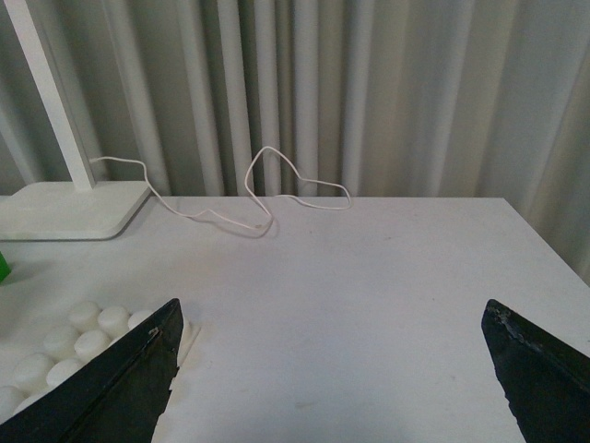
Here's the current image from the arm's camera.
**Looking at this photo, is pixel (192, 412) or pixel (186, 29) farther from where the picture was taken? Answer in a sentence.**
That's pixel (186, 29).

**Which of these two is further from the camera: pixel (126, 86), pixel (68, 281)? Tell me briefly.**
pixel (126, 86)

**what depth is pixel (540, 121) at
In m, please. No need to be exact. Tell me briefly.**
Approximately 0.55 m.

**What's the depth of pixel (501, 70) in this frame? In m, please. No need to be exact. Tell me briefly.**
0.54 m or so.

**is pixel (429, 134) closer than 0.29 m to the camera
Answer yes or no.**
No.

